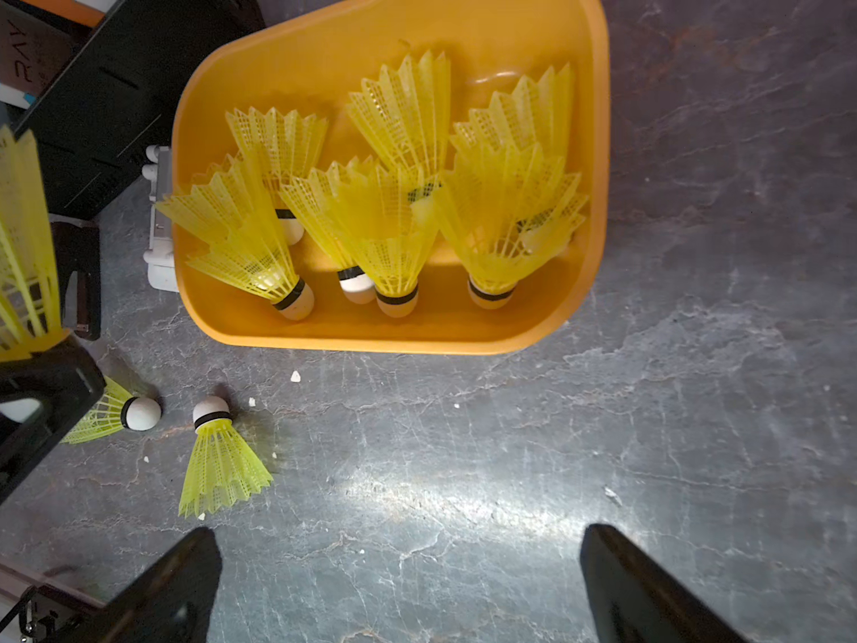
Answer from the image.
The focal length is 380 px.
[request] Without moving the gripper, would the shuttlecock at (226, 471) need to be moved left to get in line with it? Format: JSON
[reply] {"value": false}
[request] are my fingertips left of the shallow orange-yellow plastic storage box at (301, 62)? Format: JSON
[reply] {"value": false}
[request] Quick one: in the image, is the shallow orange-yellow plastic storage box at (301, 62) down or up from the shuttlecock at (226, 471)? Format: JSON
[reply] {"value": "up"}
